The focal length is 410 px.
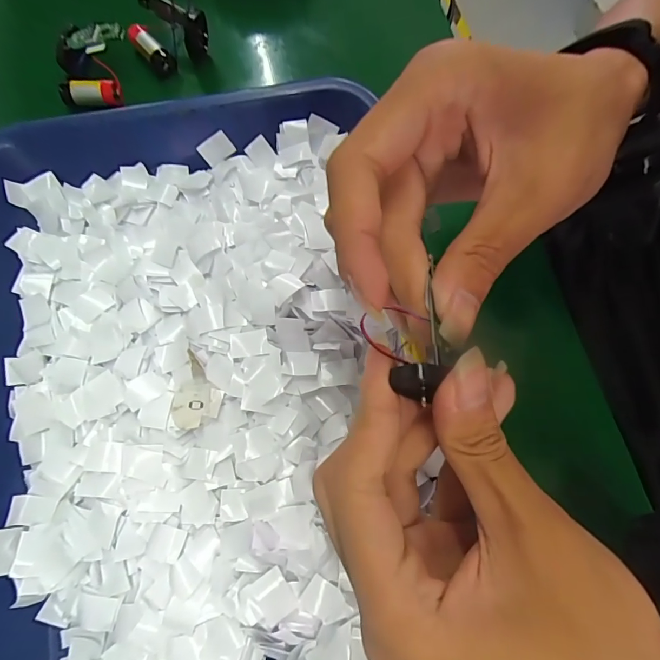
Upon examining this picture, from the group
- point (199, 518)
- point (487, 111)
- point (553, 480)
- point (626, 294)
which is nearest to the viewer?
point (487, 111)

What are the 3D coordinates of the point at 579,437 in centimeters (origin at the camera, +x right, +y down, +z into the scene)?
(15.1, 6.5, 24.9)

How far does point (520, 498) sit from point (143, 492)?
177 mm

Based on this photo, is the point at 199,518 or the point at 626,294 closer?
the point at 199,518

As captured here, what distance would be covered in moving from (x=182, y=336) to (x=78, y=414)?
6.6cm

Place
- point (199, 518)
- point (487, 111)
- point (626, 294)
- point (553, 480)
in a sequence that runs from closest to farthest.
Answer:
point (487, 111), point (199, 518), point (553, 480), point (626, 294)

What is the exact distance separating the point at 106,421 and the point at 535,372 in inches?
10.42

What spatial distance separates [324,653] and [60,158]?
30.9cm

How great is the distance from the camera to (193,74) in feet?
1.04

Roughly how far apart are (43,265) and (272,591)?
0.22 m

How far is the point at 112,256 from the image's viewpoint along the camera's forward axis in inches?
9.55

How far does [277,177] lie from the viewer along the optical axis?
0.26m

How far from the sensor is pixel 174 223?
0.25m

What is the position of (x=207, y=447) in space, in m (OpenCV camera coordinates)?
(-0.063, 0.060, 0.212)

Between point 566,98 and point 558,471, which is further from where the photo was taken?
point 558,471

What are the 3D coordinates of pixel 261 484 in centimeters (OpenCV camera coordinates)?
(-3.4, 7.8, 20.6)

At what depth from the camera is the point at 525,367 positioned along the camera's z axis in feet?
0.92

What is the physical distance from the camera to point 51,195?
255 mm

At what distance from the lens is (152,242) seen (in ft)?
0.81

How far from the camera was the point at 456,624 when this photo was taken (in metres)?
0.11

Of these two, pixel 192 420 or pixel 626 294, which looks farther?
pixel 626 294

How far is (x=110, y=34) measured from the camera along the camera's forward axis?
0.889ft

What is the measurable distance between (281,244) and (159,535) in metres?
0.16
